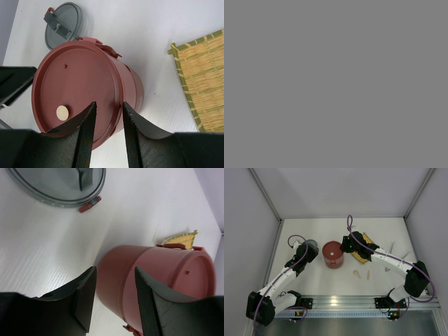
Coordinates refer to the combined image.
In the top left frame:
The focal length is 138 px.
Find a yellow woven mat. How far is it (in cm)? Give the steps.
Pixel: (203, 80)
Endpoints: (195, 39), (195, 122)
Apparent size = 122 - 39 = 83 px
Actual size ≈ 15.5 cm
Distance from the camera = focal length × actual size / apparent size = 138 × 15.5 / 83 = 25.8 cm
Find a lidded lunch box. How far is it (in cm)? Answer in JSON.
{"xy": [77, 80], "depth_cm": 18.6}
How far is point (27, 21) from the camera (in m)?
0.475
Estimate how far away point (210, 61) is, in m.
0.252
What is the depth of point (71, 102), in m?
0.188
